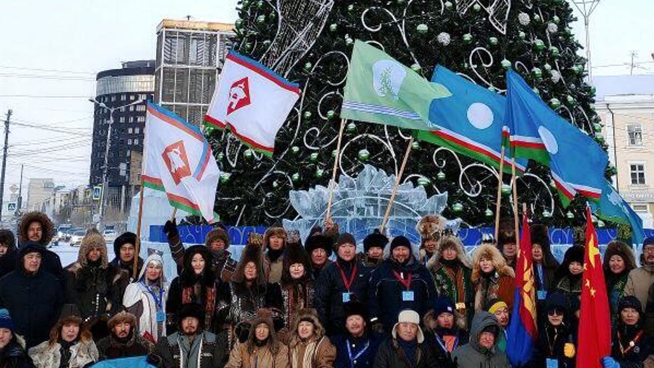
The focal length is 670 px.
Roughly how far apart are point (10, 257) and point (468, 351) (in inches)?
157

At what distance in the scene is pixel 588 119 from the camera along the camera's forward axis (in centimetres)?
1027

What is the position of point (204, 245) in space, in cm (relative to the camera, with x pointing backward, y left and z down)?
(-623, 111, 56)

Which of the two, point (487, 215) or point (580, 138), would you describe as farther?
point (487, 215)

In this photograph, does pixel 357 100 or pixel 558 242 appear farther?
pixel 558 242

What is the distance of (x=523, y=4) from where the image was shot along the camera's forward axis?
10.3 meters

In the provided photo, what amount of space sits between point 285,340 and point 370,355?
718 mm

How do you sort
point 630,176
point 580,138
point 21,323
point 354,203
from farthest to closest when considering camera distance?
point 630,176 → point 354,203 → point 580,138 → point 21,323

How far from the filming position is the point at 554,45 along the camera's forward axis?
34.2ft

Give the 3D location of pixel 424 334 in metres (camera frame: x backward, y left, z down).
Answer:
(-5.43, -0.80, 1.23)

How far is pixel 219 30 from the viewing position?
45.8 m

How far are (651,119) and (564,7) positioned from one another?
33.2 meters

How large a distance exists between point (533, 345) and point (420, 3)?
6833 mm

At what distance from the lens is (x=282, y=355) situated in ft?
17.9

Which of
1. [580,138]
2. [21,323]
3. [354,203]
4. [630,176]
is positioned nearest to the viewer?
[21,323]

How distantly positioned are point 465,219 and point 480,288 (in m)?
4.26

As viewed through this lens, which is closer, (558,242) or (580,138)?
(580,138)

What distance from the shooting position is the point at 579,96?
10.4m

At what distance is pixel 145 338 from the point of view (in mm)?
5767

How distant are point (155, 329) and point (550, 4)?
7693 millimetres

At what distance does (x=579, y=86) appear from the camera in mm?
10517

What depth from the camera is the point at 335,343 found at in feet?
18.2

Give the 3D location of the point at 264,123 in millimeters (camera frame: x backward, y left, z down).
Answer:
(-7797, 706, -684)
